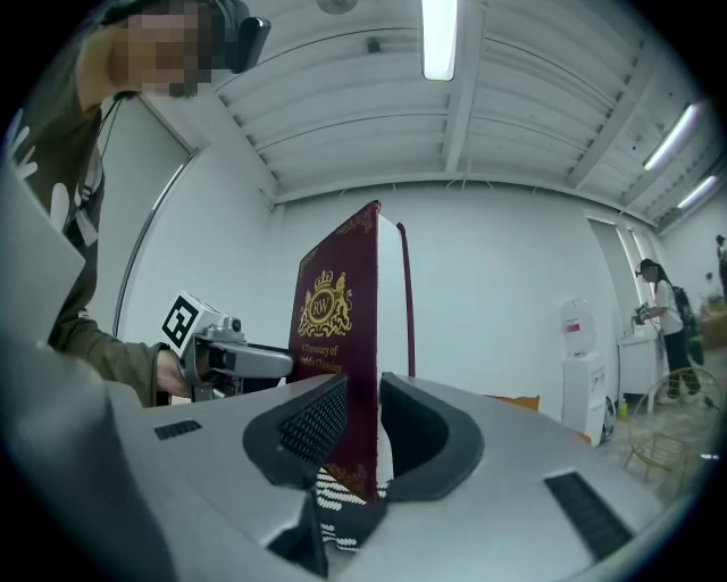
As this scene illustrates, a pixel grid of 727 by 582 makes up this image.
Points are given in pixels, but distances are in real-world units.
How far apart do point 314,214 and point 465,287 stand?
162.7cm

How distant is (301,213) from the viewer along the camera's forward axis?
1.76m

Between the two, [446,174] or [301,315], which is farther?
[446,174]

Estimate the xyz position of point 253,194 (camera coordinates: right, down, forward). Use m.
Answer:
(-1.081, -0.930, 1.387)

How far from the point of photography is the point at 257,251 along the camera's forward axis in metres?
1.56

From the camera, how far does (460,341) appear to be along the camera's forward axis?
1152mm

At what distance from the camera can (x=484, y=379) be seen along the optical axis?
1.03 m

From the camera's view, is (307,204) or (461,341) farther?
(307,204)

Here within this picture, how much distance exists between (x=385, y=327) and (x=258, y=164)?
2.06m

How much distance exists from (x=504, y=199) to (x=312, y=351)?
7.430ft

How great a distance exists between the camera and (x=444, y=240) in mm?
1402

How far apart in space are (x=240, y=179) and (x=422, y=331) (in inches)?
79.46

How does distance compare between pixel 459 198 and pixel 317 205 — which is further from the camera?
pixel 317 205

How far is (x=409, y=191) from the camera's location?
161.2 cm

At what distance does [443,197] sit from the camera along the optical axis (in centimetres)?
153.3

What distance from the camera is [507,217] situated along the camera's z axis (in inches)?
53.57

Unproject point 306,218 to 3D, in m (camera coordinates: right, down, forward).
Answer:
(-0.627, -0.766, 1.720)
